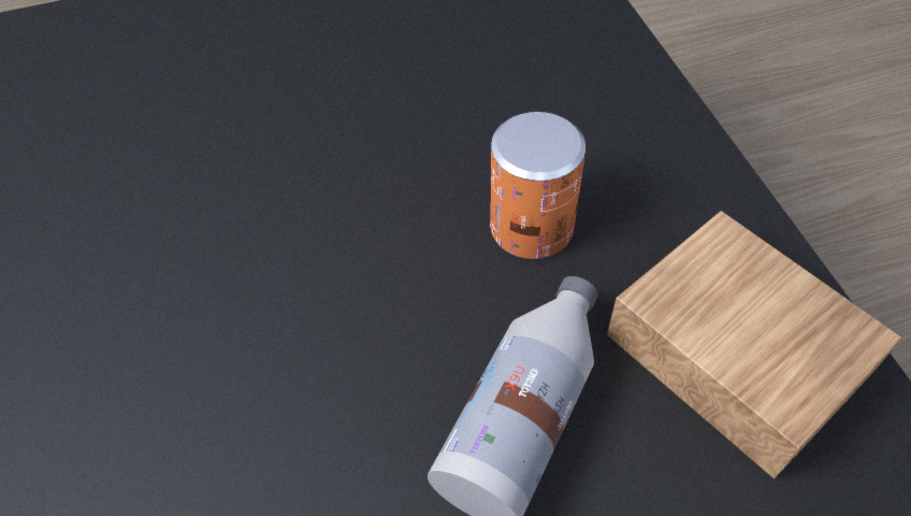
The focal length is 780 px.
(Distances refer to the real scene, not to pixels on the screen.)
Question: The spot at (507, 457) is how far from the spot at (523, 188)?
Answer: 20.9cm

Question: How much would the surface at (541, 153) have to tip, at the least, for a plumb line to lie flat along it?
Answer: 90 degrees

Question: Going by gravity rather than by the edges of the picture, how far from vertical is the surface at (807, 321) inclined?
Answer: 90 degrees

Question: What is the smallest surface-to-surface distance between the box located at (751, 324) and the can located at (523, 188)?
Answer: 8.3cm

